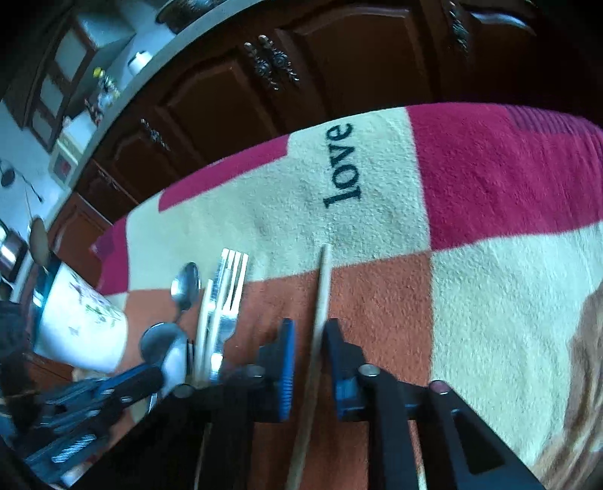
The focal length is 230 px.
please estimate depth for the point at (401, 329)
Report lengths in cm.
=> 11.0 cm.
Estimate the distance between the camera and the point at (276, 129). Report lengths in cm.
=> 51.8 cm.
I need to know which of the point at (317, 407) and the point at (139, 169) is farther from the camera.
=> The point at (139, 169).
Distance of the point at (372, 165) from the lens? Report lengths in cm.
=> 12.6 cm.
